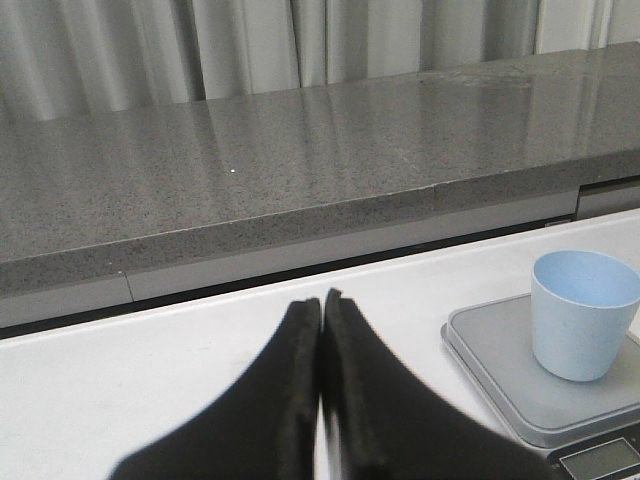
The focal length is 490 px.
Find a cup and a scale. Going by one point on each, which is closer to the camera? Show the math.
Cup: pixel (585, 292), depth ≈ 40.0 cm
Scale: pixel (583, 424), depth ≈ 35.7 cm
Comparison: 35.7 < 40.0
Closer: scale
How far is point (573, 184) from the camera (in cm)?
64.0
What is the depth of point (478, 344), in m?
0.432
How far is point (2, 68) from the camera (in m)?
0.975
